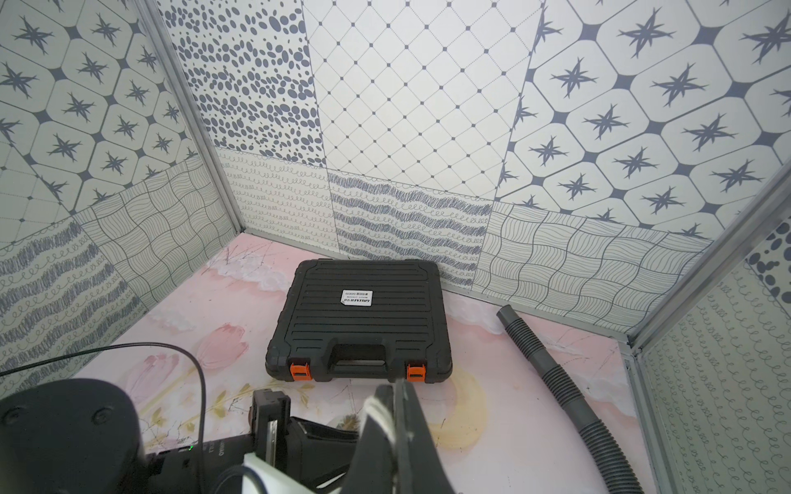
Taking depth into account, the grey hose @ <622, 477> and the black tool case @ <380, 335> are 44.0 cm apart.
